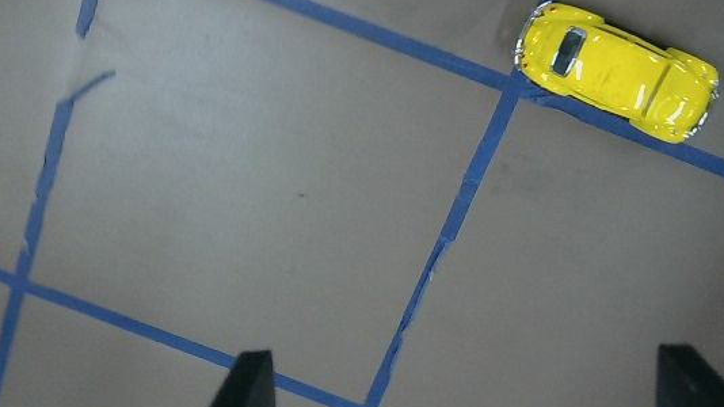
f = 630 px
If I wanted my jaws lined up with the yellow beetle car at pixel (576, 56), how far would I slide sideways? The side-to-side move that centers the gripper on the yellow beetle car at pixel (576, 56) is 7.2cm to the right.
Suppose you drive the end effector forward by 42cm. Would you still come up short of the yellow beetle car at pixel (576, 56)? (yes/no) no
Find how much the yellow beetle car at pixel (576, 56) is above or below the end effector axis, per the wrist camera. In the wrist camera image, the vertical offset of the yellow beetle car at pixel (576, 56) from the gripper's pointing line is 7.9cm up.
